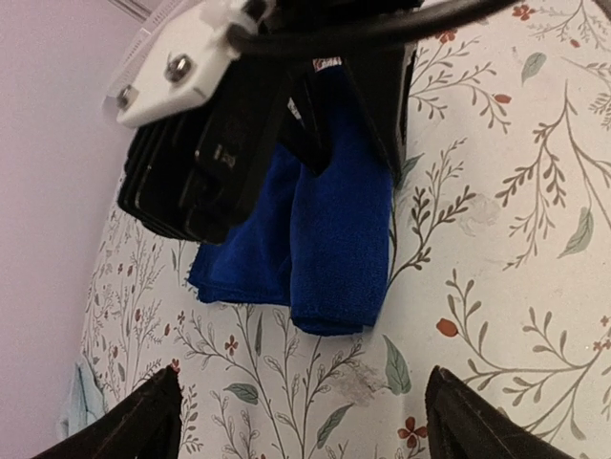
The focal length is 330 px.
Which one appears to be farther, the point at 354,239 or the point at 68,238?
the point at 68,238

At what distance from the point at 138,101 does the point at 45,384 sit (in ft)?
1.896

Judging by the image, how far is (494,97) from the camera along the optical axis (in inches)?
6.33

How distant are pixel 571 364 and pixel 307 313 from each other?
0.120m

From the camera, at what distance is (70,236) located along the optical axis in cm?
47.8

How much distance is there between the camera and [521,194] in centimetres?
13.7

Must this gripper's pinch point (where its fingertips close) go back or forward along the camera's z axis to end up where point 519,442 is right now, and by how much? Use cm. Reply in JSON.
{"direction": "back", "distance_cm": 4.5}

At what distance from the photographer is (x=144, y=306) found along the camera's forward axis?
1.054 ft

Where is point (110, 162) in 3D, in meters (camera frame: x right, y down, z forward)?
(-0.385, -0.125, 0.567)

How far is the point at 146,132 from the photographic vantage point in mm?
69

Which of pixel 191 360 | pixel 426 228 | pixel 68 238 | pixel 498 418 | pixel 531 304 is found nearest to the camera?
pixel 498 418

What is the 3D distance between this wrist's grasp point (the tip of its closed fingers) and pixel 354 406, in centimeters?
7.8

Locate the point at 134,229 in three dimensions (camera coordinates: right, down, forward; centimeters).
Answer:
(-23.3, 0.6, 40.9)

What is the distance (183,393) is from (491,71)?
331 mm

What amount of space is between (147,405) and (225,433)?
16.2 cm

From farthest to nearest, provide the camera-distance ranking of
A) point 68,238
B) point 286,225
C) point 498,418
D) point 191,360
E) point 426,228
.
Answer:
point 68,238, point 191,360, point 286,225, point 426,228, point 498,418

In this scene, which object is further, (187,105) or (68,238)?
(68,238)

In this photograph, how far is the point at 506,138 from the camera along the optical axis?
15.0 cm

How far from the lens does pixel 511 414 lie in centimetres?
10.5

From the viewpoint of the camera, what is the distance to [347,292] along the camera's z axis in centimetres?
14.0

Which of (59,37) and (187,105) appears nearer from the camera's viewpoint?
(187,105)

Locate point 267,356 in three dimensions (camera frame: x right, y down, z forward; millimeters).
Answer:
(-23, 85, 199)

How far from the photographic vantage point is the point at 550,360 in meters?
0.104

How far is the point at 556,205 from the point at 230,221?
14.7 cm

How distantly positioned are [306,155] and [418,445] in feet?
0.504

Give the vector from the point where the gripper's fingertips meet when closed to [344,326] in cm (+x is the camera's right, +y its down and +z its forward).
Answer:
(1.8, -0.5, 4.9)

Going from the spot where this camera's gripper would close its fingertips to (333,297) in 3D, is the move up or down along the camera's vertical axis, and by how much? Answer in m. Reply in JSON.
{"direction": "up", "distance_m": 0.020}
